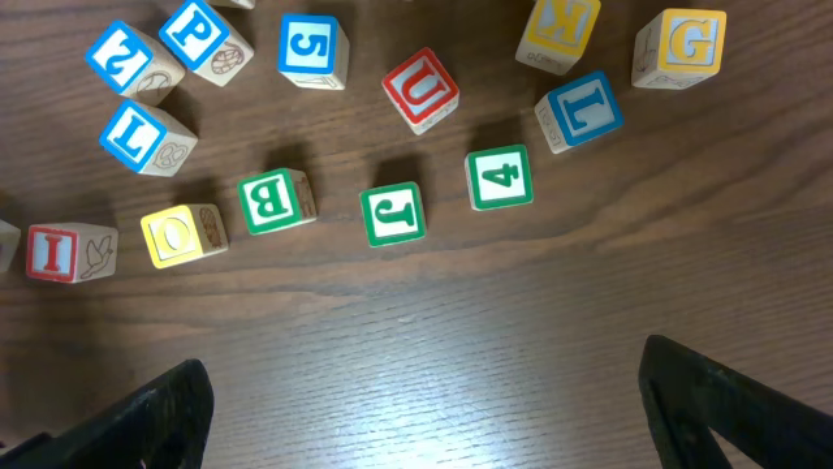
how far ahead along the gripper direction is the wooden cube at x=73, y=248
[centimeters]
approx. 13.6 centimeters
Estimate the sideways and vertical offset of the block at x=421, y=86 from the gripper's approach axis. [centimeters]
right by 0.3 centimeters, up by 4.9 centimeters
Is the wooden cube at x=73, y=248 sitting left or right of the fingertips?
left
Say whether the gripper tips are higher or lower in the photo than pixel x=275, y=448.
higher
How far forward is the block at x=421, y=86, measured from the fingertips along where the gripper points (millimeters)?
approx. 155 millimeters
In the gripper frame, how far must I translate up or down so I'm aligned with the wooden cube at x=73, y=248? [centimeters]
down by 3.4 centimeters
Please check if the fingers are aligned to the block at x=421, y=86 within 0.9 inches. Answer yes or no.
no
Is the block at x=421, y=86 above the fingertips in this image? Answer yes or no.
yes
